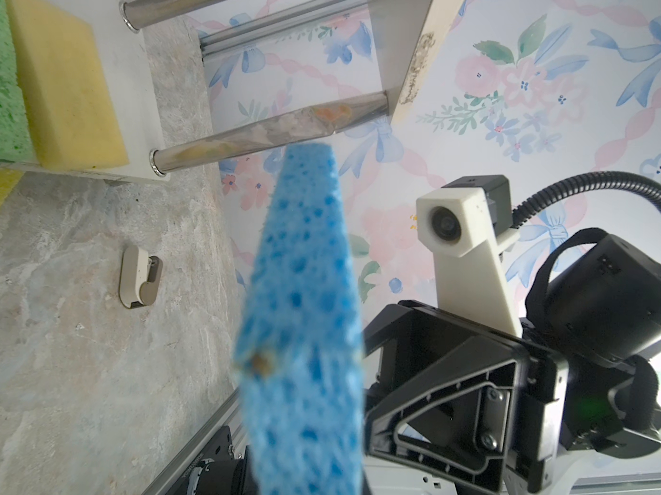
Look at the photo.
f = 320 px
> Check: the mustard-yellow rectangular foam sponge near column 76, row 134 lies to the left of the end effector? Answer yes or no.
Yes.
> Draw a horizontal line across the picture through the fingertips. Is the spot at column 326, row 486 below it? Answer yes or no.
Yes.
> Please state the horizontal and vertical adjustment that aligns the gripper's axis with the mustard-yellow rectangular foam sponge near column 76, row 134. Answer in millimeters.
Left by 183 mm, up by 35 mm.
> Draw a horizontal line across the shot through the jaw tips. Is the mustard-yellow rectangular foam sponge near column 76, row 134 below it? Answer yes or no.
No.
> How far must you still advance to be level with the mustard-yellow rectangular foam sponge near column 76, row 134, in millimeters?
186 mm.
